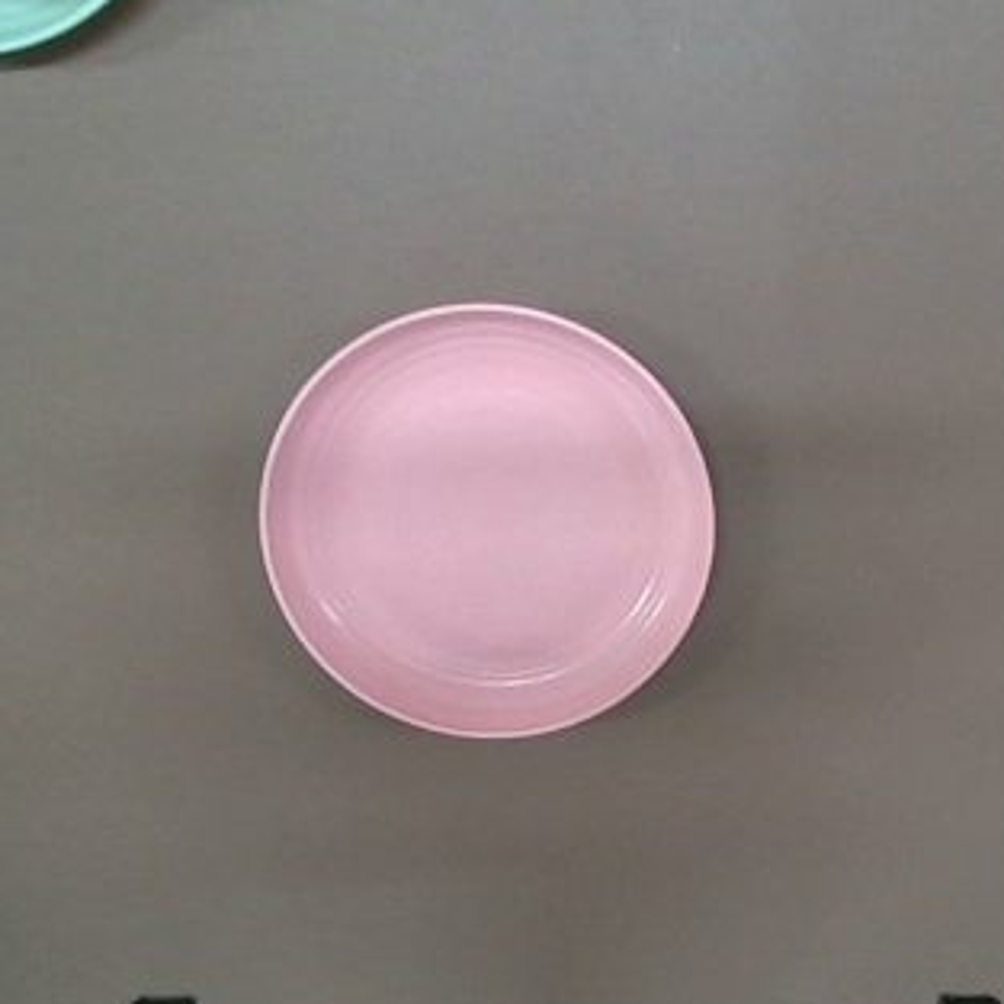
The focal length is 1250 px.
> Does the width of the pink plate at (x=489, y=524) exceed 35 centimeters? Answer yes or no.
No
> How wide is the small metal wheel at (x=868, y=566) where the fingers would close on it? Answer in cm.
I don't see the small metal wheel anywhere in the frame.
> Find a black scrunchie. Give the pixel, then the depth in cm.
I can't answer that: there isn't a black scrunchie in the photo.
